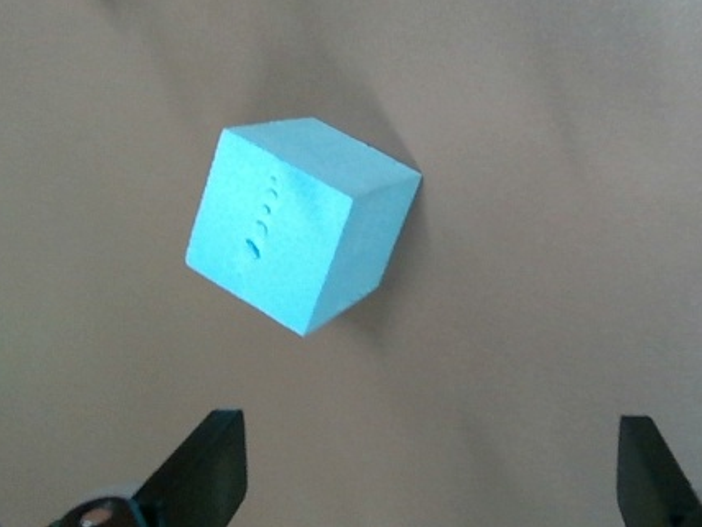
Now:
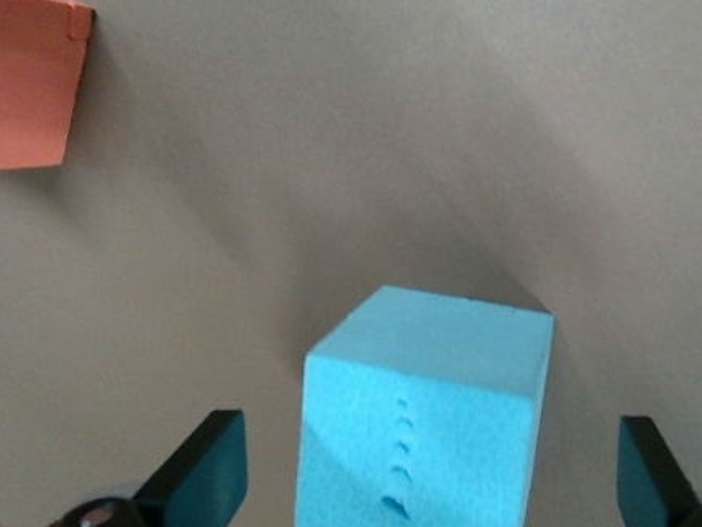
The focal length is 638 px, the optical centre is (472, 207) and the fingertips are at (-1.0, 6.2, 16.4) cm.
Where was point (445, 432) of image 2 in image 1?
[295, 205]
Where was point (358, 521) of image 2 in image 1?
[228, 250]
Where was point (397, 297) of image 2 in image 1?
[316, 126]
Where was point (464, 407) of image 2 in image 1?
[310, 191]
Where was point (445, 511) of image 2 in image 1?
[283, 258]
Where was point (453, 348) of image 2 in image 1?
[326, 161]
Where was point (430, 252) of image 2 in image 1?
[350, 103]
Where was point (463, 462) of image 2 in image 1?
[301, 227]
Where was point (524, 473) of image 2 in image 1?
[337, 247]
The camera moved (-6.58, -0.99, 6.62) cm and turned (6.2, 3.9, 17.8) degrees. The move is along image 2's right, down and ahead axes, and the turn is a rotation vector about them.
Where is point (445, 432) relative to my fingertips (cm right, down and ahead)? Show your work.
Same point in image 1: (295, 205)
Lens distortion: small
Corrected for the turn = (295, 205) rotated by (-6.2, -3.9, -17.8) degrees = (265, 337)
Disparity in x = 265 - 445 = -180 px
Pixels from centre = 265 - 472 = -207 px
Depth = (focal length * move right - pixels from centre * move ahead) / disparity = (638 * (-6.58) - (-207) * 6.62) / (-180) = (-4198.04 - (-1370.34)) / (-180) = -2827.7 / (-180) = 15.7 cm
Right of the camera = (x - centre x) * depth / focal length = (445 - 472) * 15.7 / 638 = -0.7 cm
Down from the camera = (y - centre y) * depth / focal length = (432 - 207) * 15.7 / 638 = 5.5 cm
From the fingertips = (right, down, depth) - fingertips = (-0.7, 5.5, 15.7) - (-1.0, 6.2, 16.4) = (0.3, -0.7, -0.7) cm
Is that point where the fingertips would close? yes
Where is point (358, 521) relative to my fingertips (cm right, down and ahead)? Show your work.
Same point in image 1: (228, 250)
Lens distortion: small
Corrected for the turn = (228, 250) rotated by (-6.2, -3.9, -17.8) degrees = (209, 405)
Disparity in x = 209 - 358 = -149 px
Pixels from centre = 209 - 472 = -263 px
Depth = (focal length * move right - pixels from centre * move ahead) / disparity = (638 * (-6.58) - (-263) * 6.62) / (-149) = (-4198.04 - (-1741.06)) / (-149) = -2456.98 / (-149) = 16.5 cm
Right of the camera = (x - centre x) * depth / focal length = (358 - 472) * 16.5 / 638 = -2.9 cm
Down from the camera = (y - centre y) * depth / focal length = (521 - 207) * 16.5 / 638 = 8.1 cm
From the fingertips = (right, down, depth) - fingertips = (-2.9, 8.1, 16.5) - (-1.0, 6.2, 16.4) = (-1.9, 1.9, 0.1) cm
Is that point where the fingertips would close? no
